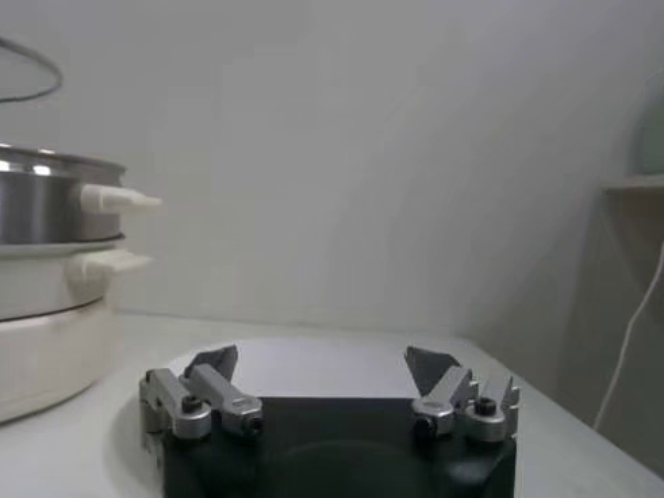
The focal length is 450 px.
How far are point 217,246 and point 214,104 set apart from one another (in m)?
0.227

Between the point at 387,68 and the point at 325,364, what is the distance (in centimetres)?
47.5

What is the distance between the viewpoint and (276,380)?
46.5 centimetres

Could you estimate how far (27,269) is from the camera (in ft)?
1.120

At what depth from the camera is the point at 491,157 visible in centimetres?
76.0

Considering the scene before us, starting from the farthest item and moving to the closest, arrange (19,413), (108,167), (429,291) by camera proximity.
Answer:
(429,291) > (108,167) > (19,413)

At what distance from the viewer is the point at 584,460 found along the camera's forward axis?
408 mm

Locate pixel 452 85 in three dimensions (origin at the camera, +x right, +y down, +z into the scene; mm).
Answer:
(192, -262, 737)

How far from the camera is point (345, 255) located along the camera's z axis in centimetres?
75.3

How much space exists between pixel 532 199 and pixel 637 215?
192 mm

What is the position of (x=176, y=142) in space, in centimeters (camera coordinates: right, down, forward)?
(-25.0, -17.0, 70.4)

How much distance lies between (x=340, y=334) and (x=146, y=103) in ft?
1.563

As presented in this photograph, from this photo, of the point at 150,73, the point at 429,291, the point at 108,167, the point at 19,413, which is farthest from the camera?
the point at 429,291

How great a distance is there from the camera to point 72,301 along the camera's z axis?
15.14 inches

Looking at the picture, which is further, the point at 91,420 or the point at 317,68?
the point at 317,68

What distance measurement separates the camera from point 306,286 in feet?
2.469

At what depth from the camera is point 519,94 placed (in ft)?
2.463

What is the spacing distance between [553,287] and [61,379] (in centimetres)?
75.6

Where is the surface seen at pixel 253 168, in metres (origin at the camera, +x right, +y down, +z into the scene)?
(-0.128, -0.130, 0.721)

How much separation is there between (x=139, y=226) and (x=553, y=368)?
29.91 inches

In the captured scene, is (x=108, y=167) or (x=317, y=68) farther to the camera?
(x=317, y=68)

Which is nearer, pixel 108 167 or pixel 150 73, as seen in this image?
pixel 108 167

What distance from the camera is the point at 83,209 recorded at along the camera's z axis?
37.7 centimetres
